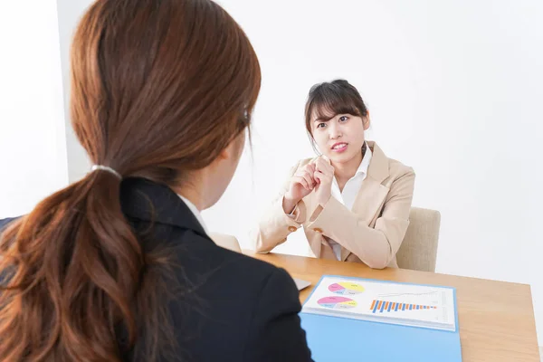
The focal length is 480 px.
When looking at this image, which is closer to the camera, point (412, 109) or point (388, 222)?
point (388, 222)

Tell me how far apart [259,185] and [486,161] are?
1414mm

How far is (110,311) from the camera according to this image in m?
0.53

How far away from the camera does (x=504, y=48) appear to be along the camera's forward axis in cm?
246

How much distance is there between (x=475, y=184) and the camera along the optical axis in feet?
8.52

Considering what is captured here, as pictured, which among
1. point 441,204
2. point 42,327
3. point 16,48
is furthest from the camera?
point 441,204

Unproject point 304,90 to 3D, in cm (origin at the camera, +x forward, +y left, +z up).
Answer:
(301, -21, 57)

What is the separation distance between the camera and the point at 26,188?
235 centimetres

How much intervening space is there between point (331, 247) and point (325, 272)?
0.33 metres

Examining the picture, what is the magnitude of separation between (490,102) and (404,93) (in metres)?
0.44

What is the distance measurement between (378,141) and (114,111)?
7.74 feet

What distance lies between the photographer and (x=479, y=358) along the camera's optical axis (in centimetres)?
96

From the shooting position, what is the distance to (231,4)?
3057mm

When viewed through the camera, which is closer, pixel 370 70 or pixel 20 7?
pixel 20 7

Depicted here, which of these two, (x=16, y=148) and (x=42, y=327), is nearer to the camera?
(x=42, y=327)

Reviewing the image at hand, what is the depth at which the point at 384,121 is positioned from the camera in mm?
2760

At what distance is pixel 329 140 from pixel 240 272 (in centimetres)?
128

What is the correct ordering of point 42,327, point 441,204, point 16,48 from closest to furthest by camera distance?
point 42,327, point 16,48, point 441,204

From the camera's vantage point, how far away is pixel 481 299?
1.26 metres

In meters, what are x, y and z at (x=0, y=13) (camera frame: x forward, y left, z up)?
(2.19, 1.24, 0.77)

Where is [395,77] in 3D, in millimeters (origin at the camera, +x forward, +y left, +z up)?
(2701, -702, 585)

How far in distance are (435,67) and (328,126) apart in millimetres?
1139

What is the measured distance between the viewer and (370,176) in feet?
5.82
